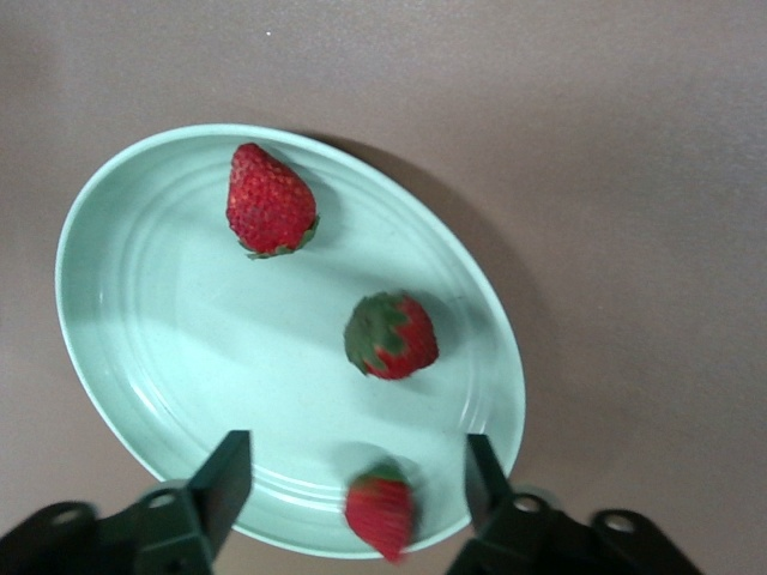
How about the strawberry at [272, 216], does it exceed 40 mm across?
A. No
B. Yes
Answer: A. No
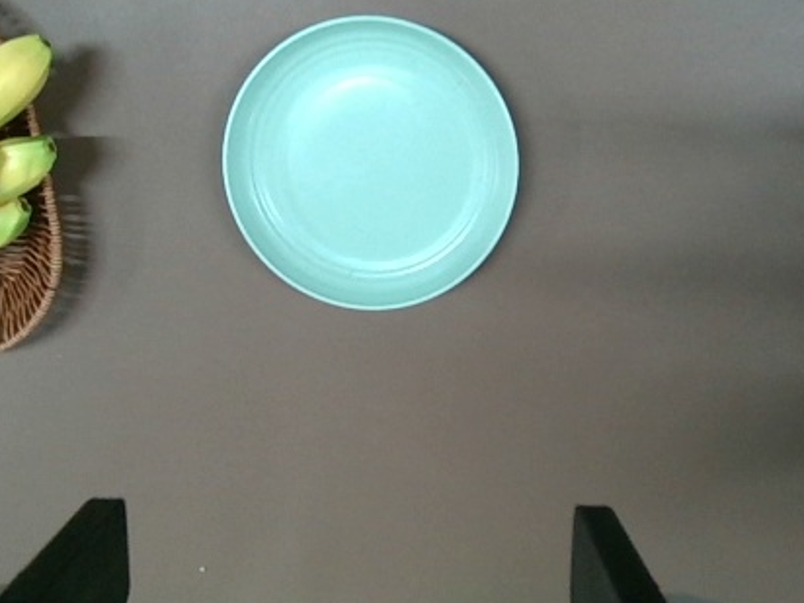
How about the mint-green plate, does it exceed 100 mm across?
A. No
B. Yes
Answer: B. Yes
